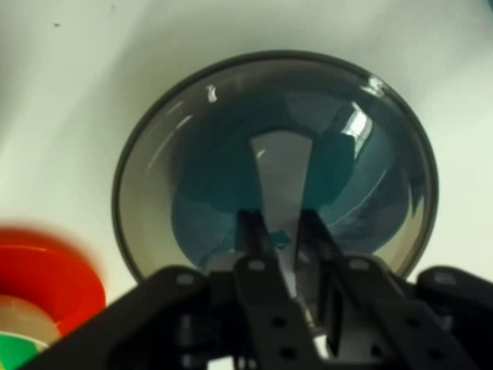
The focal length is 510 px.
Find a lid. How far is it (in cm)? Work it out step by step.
Pixel: (280, 133)
Opposite edges: (122, 157), (436, 182)
Apparent size = sqrt((436 - 122)**2 + (182 - 157)**2) = 315 px
True size ~ 11.5 cm
Depth = focal length * true size / apparent size = 510 * 11.5 / 315 = 18.6 cm
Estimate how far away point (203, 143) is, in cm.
18.1
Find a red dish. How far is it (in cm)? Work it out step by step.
Pixel: (34, 268)
Opposite edges: (28, 301), (61, 241)
Apparent size = sqrt((61 - 28)**2 + (301 - 241)**2) = 68 px
True size ~ 3.6 cm
Depth = focal length * true size / apparent size = 510 * 3.6 / 68 = 27.0 cm
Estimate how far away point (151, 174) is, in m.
0.186
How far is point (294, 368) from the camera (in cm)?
8.5
